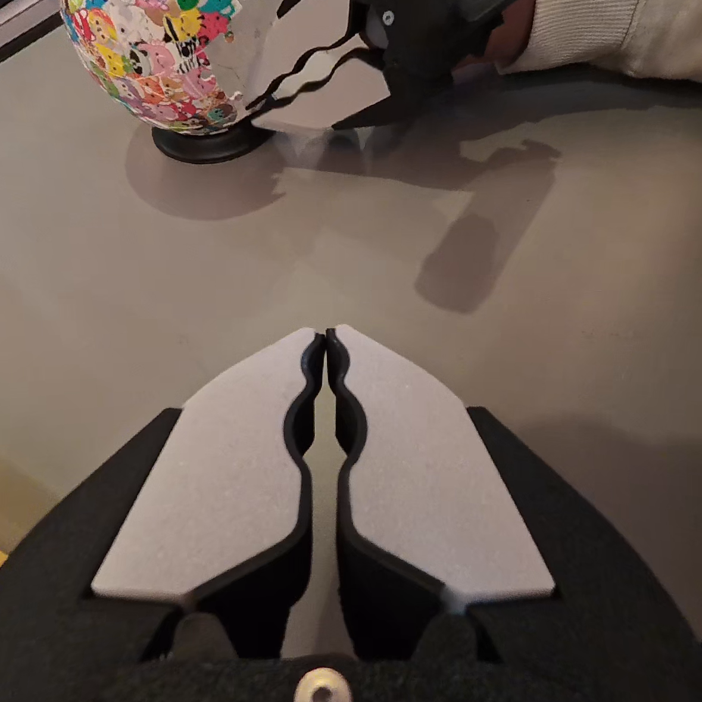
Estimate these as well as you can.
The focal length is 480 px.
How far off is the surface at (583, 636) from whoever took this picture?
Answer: Around 2.3 inches
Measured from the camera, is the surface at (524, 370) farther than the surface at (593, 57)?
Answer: No
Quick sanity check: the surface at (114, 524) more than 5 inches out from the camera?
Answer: No
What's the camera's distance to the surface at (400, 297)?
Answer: Around 10.1 inches
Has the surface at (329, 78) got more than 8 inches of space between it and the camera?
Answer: Yes
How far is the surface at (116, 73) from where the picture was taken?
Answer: Around 10.0 inches
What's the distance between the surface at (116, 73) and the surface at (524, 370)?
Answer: Around 10.2 inches
